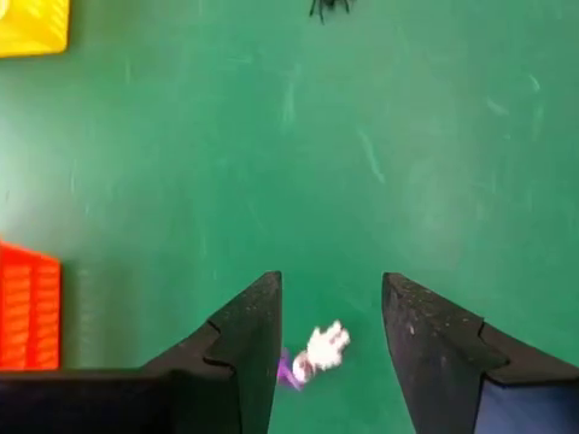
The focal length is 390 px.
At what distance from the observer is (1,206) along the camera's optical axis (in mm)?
263

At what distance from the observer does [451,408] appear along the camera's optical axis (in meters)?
0.067

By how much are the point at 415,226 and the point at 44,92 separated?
0.843 feet

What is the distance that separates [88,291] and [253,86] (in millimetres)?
164

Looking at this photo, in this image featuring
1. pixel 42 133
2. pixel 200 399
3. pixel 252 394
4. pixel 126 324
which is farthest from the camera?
pixel 42 133

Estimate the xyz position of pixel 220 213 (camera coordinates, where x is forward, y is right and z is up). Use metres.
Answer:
(0.236, -0.041, 0.002)

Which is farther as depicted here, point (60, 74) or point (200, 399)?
point (60, 74)

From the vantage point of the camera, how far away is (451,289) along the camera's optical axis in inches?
8.21

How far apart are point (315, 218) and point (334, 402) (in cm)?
10.2

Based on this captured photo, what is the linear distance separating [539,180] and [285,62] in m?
0.159

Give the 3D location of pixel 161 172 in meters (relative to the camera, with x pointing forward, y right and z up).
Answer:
(0.245, -0.080, 0.027)

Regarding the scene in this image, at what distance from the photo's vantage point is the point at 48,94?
10.43 inches

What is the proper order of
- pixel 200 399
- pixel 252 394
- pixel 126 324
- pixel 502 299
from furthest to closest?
pixel 126 324, pixel 502 299, pixel 252 394, pixel 200 399

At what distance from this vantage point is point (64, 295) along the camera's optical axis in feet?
0.814

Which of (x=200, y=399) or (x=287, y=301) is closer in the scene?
(x=200, y=399)

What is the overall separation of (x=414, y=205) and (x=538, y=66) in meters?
0.103

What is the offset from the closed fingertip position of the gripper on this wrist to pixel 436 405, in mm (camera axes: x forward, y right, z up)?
(-37, 15, -16)

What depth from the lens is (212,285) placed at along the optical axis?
9.13 inches

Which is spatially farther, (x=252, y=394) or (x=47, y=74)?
(x=47, y=74)

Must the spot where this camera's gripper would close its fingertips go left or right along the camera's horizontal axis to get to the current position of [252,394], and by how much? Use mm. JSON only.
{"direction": "left", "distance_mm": 19}

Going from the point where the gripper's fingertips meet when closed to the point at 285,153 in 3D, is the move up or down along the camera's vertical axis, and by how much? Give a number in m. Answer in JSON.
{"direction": "up", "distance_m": 0.058}

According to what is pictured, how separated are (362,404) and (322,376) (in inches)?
1.02

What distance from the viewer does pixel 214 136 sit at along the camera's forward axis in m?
0.241

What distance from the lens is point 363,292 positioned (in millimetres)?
216

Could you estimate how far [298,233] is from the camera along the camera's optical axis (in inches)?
8.90

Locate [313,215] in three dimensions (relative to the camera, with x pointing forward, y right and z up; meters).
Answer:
(0.226, 0.014, 0.001)

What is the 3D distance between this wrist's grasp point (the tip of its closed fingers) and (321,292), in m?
0.114
